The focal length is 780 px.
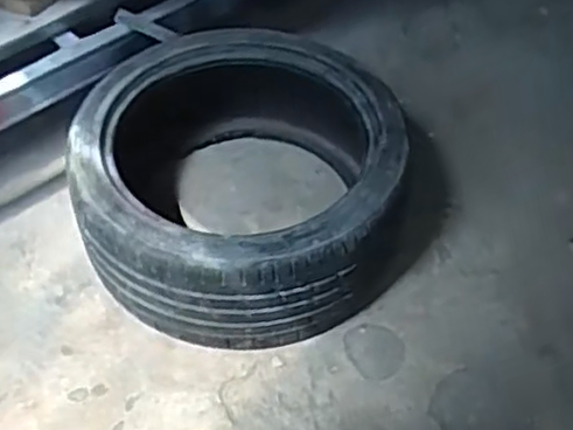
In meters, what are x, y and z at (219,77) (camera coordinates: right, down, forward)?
(-0.124, -0.255, 1.441)

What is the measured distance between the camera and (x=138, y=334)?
1.394 meters

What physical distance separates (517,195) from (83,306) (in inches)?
34.50

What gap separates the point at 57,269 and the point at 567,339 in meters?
0.948

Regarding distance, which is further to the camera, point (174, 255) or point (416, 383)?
point (416, 383)

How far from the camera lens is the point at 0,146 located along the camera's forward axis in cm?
163.4

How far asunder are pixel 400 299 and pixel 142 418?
19.61 inches

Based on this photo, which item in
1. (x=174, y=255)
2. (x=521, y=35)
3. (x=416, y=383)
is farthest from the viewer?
(x=521, y=35)

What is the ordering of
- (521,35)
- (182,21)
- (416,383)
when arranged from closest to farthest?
(416,383) < (182,21) < (521,35)

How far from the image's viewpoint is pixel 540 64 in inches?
67.14

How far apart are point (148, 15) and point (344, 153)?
1.717 ft

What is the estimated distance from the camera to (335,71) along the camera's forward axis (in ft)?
4.693

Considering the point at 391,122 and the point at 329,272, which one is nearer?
the point at 329,272

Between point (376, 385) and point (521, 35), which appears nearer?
point (376, 385)

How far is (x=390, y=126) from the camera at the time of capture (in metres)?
1.370

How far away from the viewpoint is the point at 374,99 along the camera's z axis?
1.379m

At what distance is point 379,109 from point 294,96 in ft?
0.813

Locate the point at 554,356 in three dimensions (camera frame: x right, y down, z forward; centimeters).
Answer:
(46.3, 24.5, 133.8)

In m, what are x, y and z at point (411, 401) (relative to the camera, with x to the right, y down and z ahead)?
(0.212, 0.316, 1.315)

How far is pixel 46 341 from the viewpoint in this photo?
1.395m

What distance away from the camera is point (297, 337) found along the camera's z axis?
1.361 metres

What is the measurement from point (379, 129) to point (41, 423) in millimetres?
777

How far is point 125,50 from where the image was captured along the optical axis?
1474mm
